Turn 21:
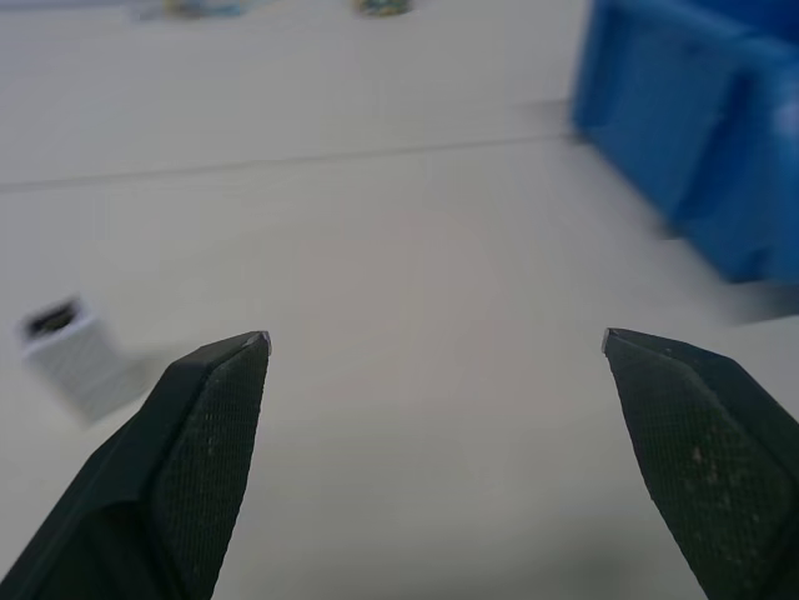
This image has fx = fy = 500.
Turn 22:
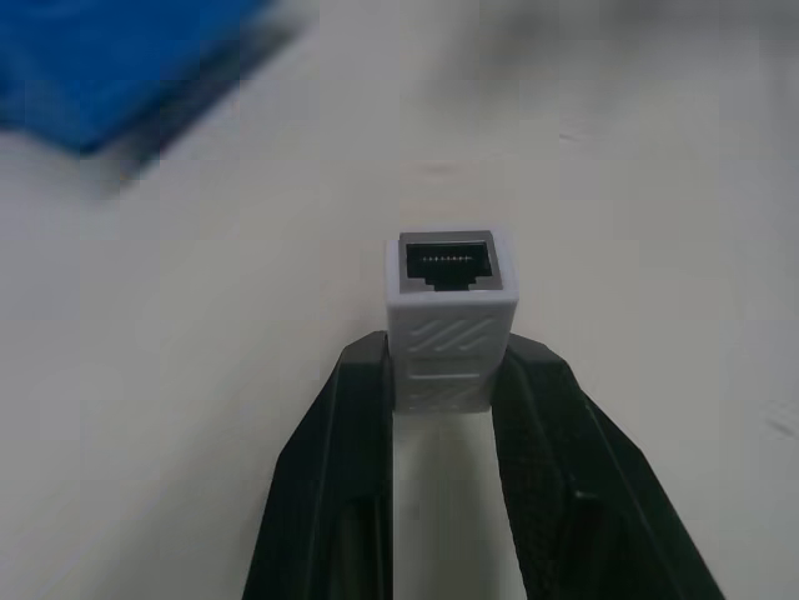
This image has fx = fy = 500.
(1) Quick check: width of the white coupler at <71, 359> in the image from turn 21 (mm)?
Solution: 21mm
